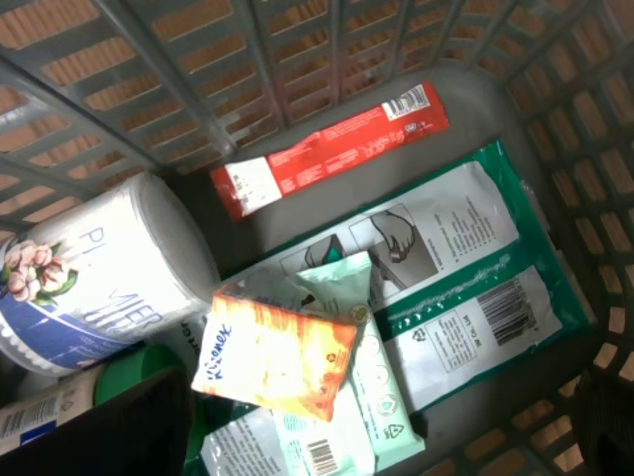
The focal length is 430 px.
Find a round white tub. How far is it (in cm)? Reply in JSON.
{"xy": [79, 283], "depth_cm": 19.0}
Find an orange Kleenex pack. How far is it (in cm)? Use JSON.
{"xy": [279, 355], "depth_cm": 21.3}
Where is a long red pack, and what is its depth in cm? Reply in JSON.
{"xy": [330, 148], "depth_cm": 27.5}
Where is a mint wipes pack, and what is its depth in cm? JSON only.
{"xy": [377, 397], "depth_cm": 25.2}
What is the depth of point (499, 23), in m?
0.242
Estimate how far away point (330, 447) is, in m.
0.249
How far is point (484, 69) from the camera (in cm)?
28.6
